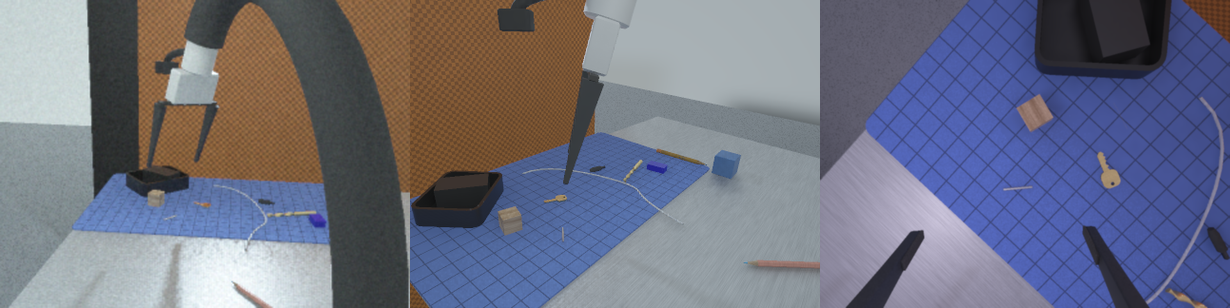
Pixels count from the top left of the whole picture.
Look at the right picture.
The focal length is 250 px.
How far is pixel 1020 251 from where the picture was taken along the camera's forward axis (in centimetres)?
28.2

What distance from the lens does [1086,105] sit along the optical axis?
271 millimetres

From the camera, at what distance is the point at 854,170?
291mm

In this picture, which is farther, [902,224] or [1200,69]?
[902,224]

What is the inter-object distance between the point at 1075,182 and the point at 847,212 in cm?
26.7

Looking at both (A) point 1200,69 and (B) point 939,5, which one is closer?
(A) point 1200,69

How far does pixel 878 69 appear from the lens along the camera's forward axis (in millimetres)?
1178

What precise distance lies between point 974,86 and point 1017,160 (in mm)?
94

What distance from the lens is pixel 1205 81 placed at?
0.26 metres

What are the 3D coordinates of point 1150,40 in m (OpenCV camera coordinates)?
(0.131, -0.117, 0.260)

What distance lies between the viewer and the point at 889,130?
0.28 meters

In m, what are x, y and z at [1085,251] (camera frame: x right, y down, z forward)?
(0.066, 0.108, 0.278)

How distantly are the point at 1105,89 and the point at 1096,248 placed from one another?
0.596 feet

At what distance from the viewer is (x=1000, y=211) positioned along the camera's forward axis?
0.28 m

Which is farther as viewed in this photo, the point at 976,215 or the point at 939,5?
the point at 939,5

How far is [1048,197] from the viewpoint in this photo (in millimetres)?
277

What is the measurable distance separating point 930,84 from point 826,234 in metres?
0.21
